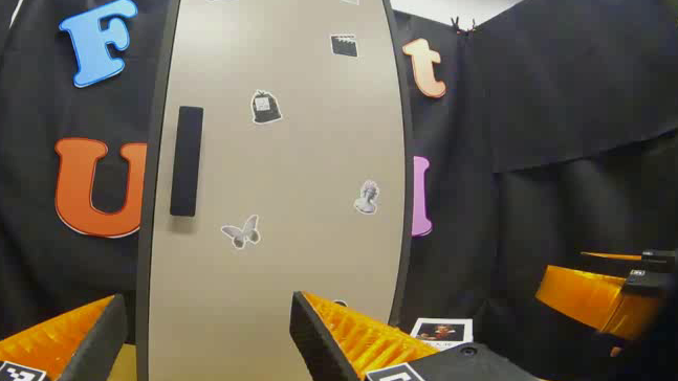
Now determine: the small picture card located at (442, 332) or the spot at (178, 169), which is farther from the camera?
Answer: small picture card located at (442, 332)
How far would I have to move to get from the spot at (178, 273) to the dark vertical handle located at (186, 160) in a straight line? (in m) Just the number.
Answer: 0.159
Give the depth of the spot at (21, 52) relative to the camera. (in m) Just the number.
Answer: 0.569
